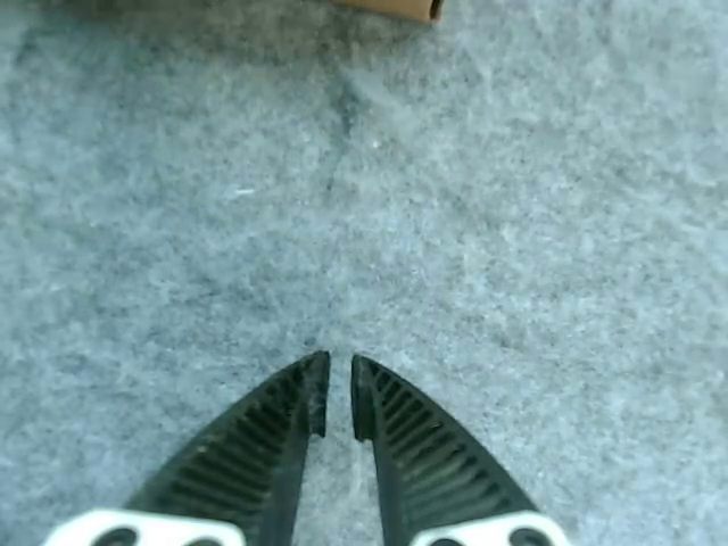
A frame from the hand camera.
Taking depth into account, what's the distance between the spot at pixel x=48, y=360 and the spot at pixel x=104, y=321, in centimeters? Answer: That's roughly 1.6 centimeters.
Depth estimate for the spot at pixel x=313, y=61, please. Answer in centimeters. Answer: 14.4 centimeters.
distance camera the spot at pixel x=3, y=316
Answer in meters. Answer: 0.129 meters from the camera.
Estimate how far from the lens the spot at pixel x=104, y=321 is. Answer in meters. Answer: Roughly 0.131 meters.
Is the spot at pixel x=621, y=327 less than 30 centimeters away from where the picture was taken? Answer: Yep.
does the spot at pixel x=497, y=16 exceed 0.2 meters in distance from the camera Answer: Nope.
